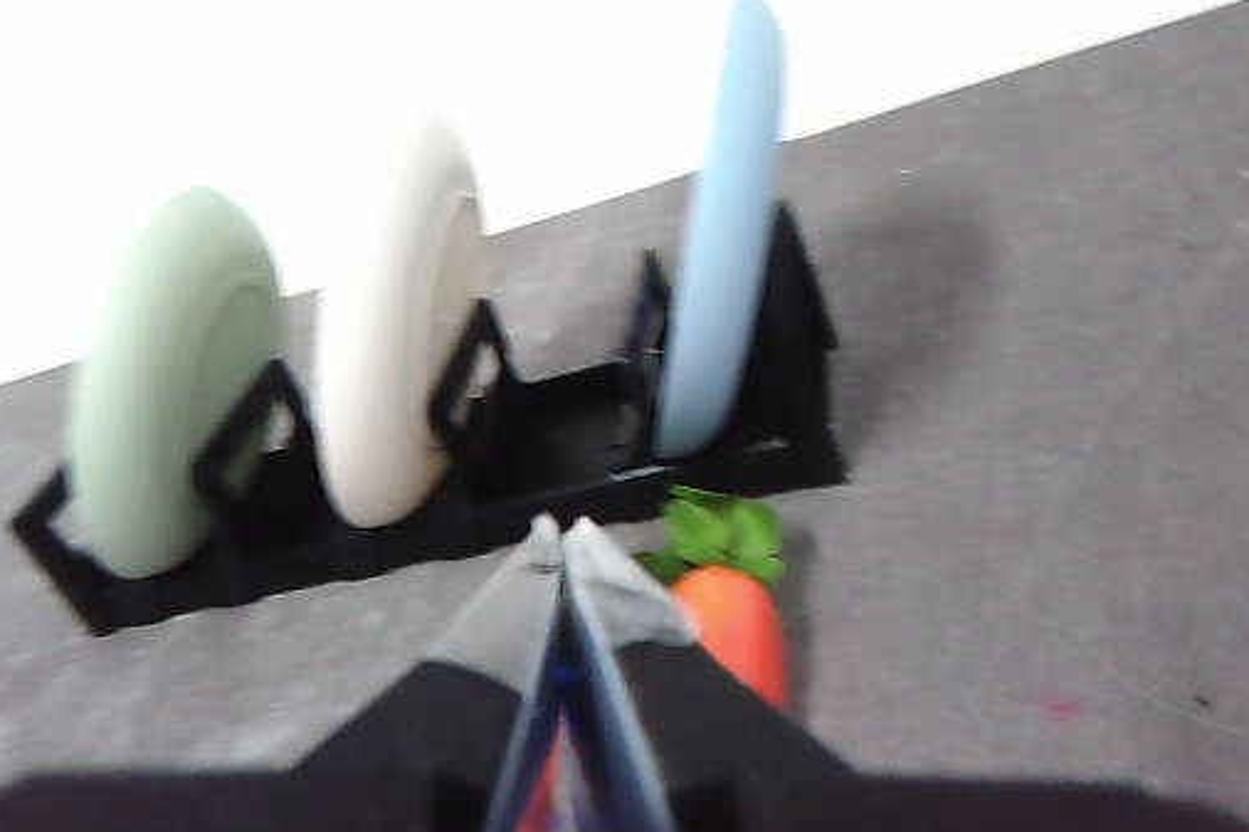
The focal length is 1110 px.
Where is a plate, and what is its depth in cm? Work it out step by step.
Position in the image: (191, 319)
Opposite edges: (98, 562), (238, 209)
Size in the image = sqrt((238 - 98)^2 + (562 - 209)^2) = 380 px
Actual size ≈ 17.6 cm
Depth = focal length * actual size / size in the image = 1110 * 17.6 / 380 = 51.4 cm
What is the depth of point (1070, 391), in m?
0.444
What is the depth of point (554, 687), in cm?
11.2
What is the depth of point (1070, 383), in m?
0.448
